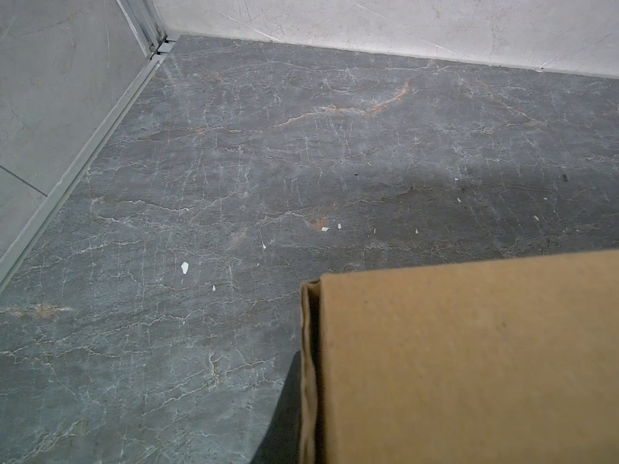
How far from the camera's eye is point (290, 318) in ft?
0.707

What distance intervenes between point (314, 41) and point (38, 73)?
0.341 metres

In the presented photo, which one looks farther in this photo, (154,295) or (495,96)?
(495,96)

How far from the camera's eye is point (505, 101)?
12.11 inches

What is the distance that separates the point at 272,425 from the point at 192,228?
218 millimetres

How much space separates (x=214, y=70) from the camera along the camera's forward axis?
353 millimetres

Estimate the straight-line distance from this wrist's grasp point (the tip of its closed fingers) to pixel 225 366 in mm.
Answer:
135

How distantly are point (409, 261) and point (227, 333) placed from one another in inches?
6.46

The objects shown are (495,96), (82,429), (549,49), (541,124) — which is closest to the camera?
(82,429)

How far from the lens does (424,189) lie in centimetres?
26.1

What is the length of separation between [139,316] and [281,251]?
0.414 ft

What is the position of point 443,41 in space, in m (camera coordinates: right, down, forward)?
(0.193, -0.255, 0.353)

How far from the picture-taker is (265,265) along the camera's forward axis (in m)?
0.236

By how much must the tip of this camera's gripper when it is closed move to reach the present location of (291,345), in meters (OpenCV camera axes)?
(-0.017, 0.036, 0.111)

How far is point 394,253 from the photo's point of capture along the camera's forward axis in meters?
0.235

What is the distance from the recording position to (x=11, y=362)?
214 millimetres

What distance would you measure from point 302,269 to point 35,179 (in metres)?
0.342

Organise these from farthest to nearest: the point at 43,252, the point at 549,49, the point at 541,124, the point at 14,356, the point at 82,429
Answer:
the point at 549,49, the point at 541,124, the point at 43,252, the point at 14,356, the point at 82,429

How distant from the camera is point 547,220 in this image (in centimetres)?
24.1

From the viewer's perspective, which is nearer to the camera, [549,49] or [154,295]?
[154,295]

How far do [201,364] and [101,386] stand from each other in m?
0.072

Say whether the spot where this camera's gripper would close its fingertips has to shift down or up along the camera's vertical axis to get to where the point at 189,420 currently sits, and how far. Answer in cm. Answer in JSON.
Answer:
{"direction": "down", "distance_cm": 7.7}

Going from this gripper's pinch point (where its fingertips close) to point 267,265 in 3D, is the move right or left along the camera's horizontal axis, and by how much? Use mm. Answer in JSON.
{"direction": "left", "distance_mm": 40}

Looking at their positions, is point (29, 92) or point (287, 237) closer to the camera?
point (287, 237)

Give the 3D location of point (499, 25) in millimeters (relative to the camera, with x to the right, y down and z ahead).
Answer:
(255, -259, 326)

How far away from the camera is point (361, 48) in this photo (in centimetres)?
36.6

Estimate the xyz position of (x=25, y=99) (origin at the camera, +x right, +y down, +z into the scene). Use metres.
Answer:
(-0.316, -0.138, 0.295)
